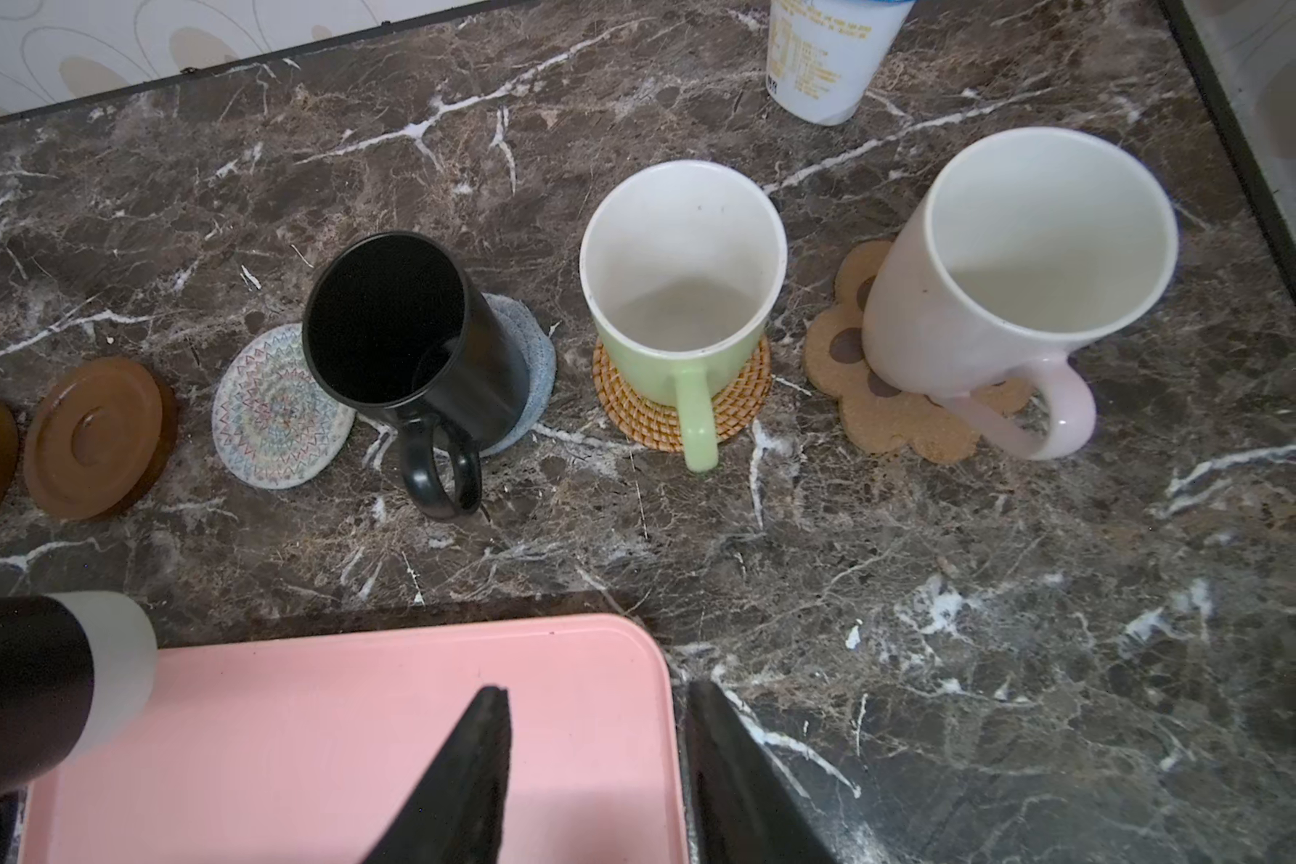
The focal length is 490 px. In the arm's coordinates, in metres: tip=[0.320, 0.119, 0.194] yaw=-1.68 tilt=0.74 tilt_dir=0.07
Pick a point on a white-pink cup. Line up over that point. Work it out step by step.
White-pink cup: pixel (1032, 255)
Going straight down, the gripper lands at: (651, 624)
Error right in the image ≈ 0.177 m
Error up in the image ≈ 0.155 m
Image right, in the arm's axes = (cos(yaw), sin(yaw)) = (cos(-1.68), sin(-1.68)) = (-0.109, -0.994)
Image up, in the arm's axes = (-sin(yaw), cos(yaw)) = (0.994, -0.109)
Move = error right × image right + error up × image up = 0.177 × (-0.109, -0.994) + 0.155 × (0.994, -0.109) = (0.135, -0.193) m
New position = tip + move = (0.320, 0.119) + (0.135, -0.193) = (0.455, -0.074) m
Distance to move = √(0.135² + (-0.193)²) = 0.236 m
Lined up to begin with (within 0.02 m)? 0.236 ≥ 0.02, so no
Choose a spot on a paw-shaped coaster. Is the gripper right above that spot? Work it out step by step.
Paw-shaped coaster: pixel (891, 419)
Going straight down, the gripper lands at: (651, 624)
Error right in the image ≈ 0.136 m
Error up in the image ≈ 0.103 m
Image right, in the arm's axes = (cos(yaw), sin(yaw)) = (cos(-1.68), sin(-1.68)) = (-0.109, -0.994)
Image up, in the arm's axes = (-sin(yaw), cos(yaw)) = (0.994, -0.109)
Move = error right × image right + error up × image up = 0.136 × (-0.109, -0.994) + 0.103 × (0.994, -0.109) = (0.088, -0.146) m
New position = tip + move = (0.320, 0.119) + (0.088, -0.146) = (0.408, -0.027) m
Distance to move = √(0.088² + (-0.146)²) = 0.170 m
Lined up (within 0.02 m)? 0.170 ≥ 0.02, so no
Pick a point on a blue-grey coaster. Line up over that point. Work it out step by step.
Blue-grey coaster: pixel (543, 364)
Going straight down, the gripper lands at: (651, 624)
Error right in the image ≈ -0.064 m
Error up in the image ≈ 0.143 m
Image right, in the arm's axes = (cos(yaw), sin(yaw)) = (cos(-1.68), sin(-1.68)) = (-0.109, -0.994)
Image up, in the arm's axes = (-sin(yaw), cos(yaw)) = (0.994, -0.109)
Move = error right × image right + error up × image up = -0.064 × (-0.109, -0.994) + 0.143 × (0.994, -0.109) = (0.149, 0.048) m
New position = tip + move = (0.320, 0.119) + (0.149, 0.048) = (0.469, 0.167) m
Distance to move = √(0.149² + 0.048²) = 0.157 m
Lined up to begin with (within 0.02 m)? 0.157 ≥ 0.02, so no
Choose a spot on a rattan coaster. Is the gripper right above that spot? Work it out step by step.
Rattan coaster: pixel (650, 425)
Going straight down, the gripper lands at: (651, 624)
Error right in the image ≈ 0.002 m
Error up in the image ≈ 0.105 m
Image right, in the arm's axes = (cos(yaw), sin(yaw)) = (cos(-1.68), sin(-1.68)) = (-0.109, -0.994)
Image up, in the arm's axes = (-sin(yaw), cos(yaw)) = (0.994, -0.109)
Move = error right × image right + error up × image up = 0.002 × (-0.109, -0.994) + 0.105 × (0.994, -0.109) = (0.104, -0.013) m
New position = tip + move = (0.320, 0.119) + (0.104, -0.013) = (0.424, 0.106) m
Distance to move = √(0.104² + (-0.013)²) = 0.105 m
Lined up (within 0.02 m)? 0.105 ≥ 0.02, so no
